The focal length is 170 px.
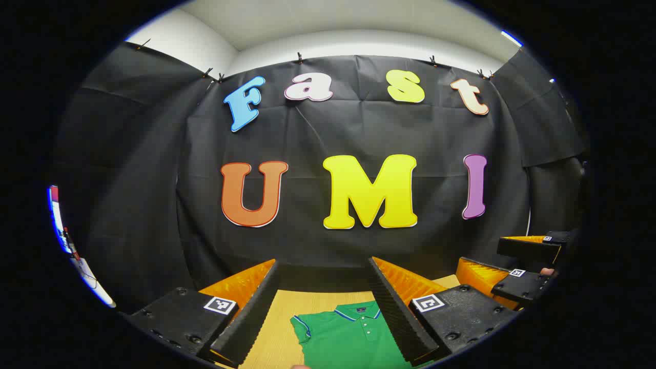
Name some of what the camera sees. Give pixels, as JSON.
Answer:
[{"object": "table", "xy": [277, 338]}, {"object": "shirt", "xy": [353, 333]}]

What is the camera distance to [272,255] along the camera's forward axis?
553 millimetres
